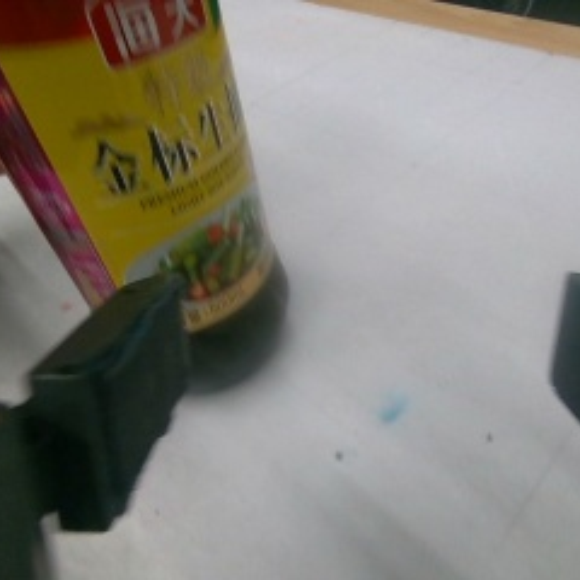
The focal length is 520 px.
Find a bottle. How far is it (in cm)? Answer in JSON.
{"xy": [93, 78], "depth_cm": 9.9}
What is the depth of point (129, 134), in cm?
10.8
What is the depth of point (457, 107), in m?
0.293
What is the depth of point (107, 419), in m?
0.065
